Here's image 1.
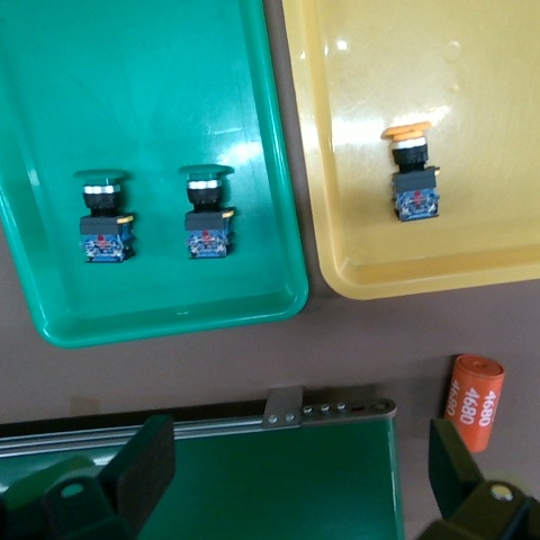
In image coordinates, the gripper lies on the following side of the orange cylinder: left.
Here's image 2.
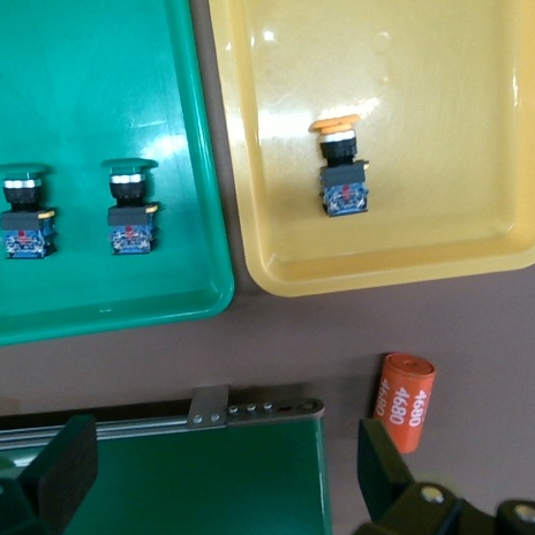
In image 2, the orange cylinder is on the right.
